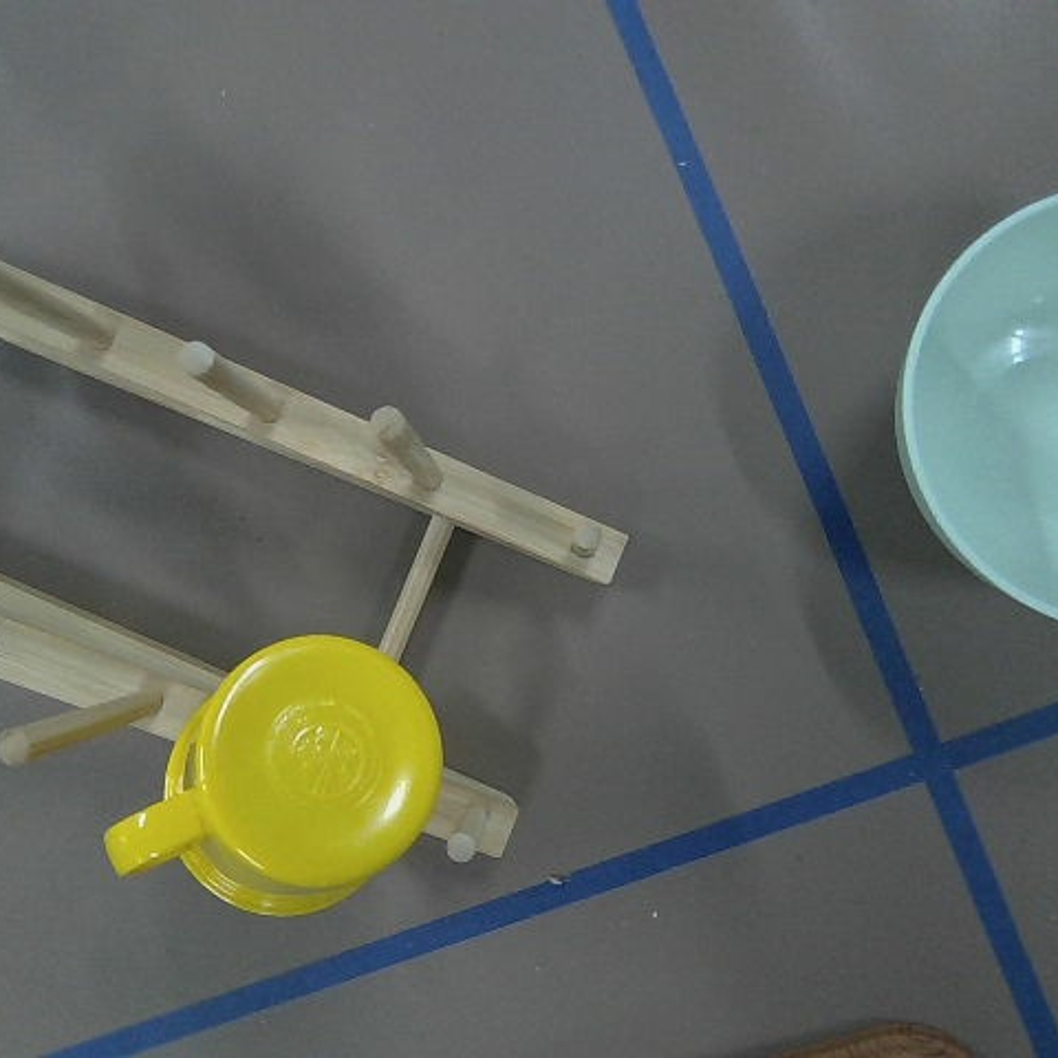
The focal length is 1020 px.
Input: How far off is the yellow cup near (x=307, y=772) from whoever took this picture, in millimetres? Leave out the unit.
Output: 268
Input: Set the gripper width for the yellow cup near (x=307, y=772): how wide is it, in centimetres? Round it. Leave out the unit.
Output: 6
